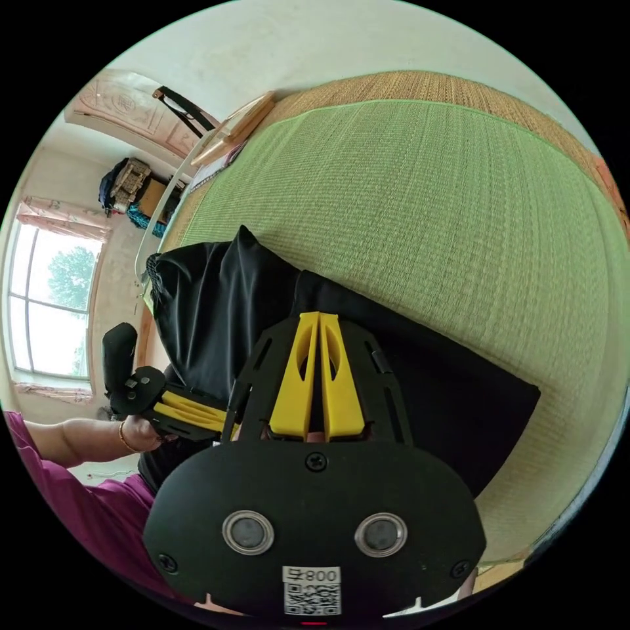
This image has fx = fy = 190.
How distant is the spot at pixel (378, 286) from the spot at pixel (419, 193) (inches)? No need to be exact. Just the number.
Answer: 7
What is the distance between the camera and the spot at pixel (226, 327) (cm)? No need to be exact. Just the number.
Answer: 35
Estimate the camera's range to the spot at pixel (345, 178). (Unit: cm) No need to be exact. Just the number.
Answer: 29
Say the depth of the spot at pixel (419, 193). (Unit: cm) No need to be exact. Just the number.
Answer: 22
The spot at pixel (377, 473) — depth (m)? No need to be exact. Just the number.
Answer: 0.04
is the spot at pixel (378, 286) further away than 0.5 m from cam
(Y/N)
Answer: N
